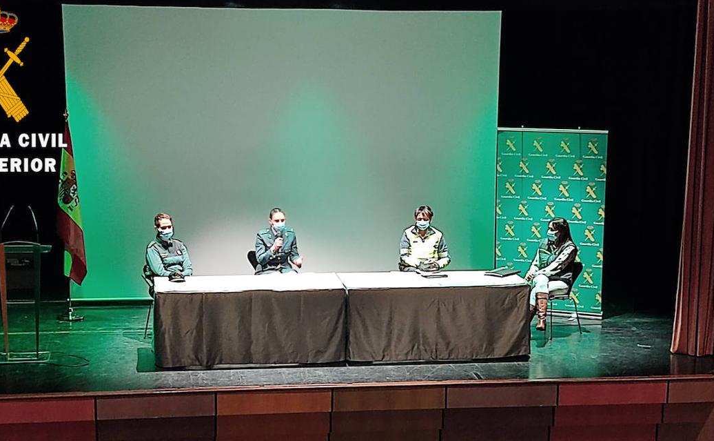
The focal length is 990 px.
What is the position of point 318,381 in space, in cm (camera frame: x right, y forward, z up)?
(-26, 661, -108)

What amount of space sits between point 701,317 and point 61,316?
514cm

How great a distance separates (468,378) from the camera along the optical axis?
22.0 feet

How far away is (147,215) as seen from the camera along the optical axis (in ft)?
28.7

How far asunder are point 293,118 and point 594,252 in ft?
9.41

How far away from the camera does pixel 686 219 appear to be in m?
7.33

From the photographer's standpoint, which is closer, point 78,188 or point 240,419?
point 240,419

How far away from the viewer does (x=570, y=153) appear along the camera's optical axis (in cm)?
839

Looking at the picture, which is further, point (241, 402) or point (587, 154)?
point (587, 154)

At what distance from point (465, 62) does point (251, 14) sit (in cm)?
195

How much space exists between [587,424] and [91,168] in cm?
471

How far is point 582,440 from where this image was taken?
6.94 metres

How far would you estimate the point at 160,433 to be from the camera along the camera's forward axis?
6471 millimetres

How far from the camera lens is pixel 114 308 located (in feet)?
28.5

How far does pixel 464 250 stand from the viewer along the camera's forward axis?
904cm

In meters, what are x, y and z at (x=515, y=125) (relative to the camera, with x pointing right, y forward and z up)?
(1.41, 8.79, 0.84)

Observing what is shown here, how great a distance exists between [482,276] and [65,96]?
12.9ft

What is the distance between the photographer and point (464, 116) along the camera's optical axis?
29.2 feet

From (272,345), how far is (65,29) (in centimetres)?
352

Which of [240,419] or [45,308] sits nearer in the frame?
[240,419]

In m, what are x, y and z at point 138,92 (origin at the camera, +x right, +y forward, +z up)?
(-1.91, 8.61, 1.12)
